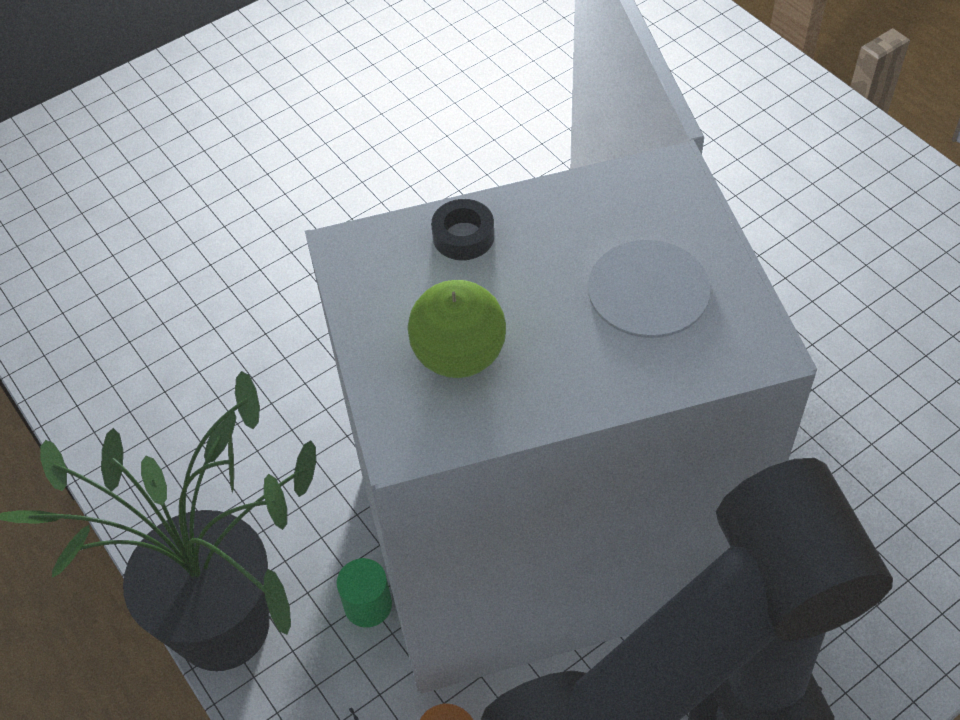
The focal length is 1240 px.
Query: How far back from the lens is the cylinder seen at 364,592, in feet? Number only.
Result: 4.2
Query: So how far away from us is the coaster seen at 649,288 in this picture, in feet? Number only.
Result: 3.4
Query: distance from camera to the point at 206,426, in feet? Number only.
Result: 4.9
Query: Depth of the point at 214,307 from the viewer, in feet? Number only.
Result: 5.2
